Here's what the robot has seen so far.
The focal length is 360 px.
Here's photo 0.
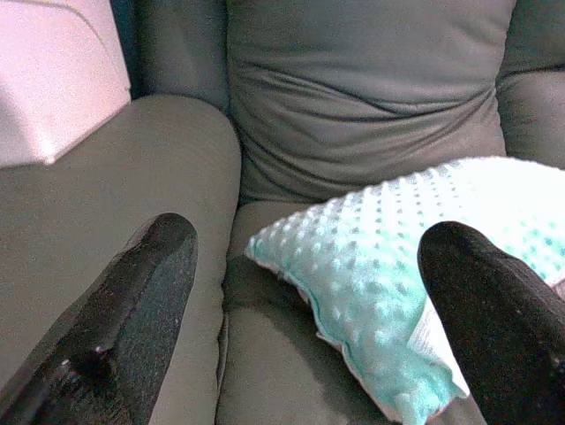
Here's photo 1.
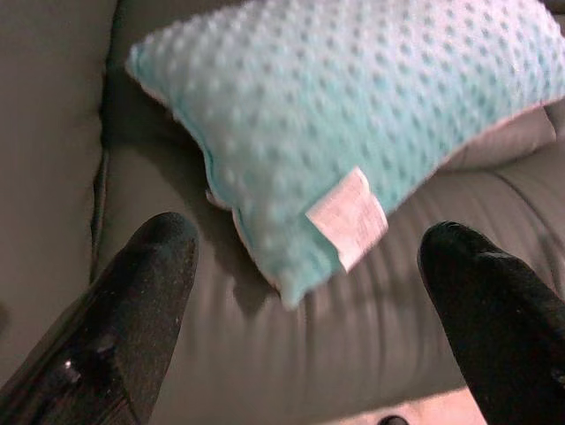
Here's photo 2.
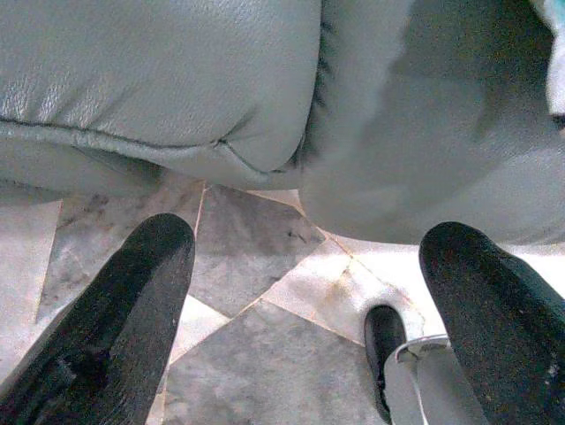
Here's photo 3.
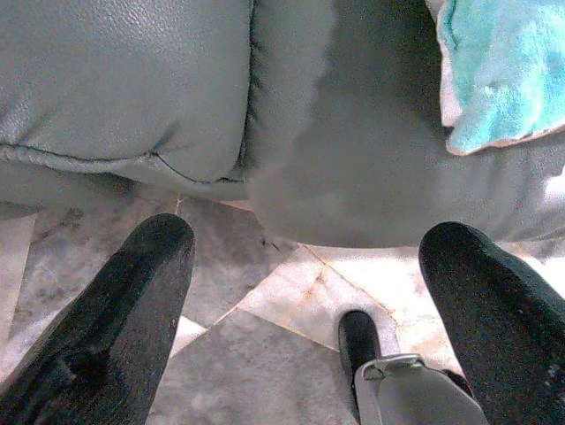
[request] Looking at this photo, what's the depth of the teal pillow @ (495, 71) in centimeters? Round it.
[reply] 14 centimetres
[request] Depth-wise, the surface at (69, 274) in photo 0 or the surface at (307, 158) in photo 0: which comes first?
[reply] the surface at (69, 274) in photo 0
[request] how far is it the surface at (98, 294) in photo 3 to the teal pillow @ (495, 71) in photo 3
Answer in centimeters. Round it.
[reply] 16 centimetres
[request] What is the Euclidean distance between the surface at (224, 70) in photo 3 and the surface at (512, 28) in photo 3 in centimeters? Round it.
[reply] 14 centimetres
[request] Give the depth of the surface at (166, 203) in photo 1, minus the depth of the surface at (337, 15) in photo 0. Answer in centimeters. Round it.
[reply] -27 centimetres
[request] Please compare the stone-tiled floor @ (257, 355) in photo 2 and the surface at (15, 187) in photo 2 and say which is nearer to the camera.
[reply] the surface at (15, 187) in photo 2
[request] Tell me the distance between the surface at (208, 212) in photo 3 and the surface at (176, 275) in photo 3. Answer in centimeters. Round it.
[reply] 62 centimetres
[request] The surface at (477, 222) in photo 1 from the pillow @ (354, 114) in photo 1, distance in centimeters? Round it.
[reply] 19 centimetres
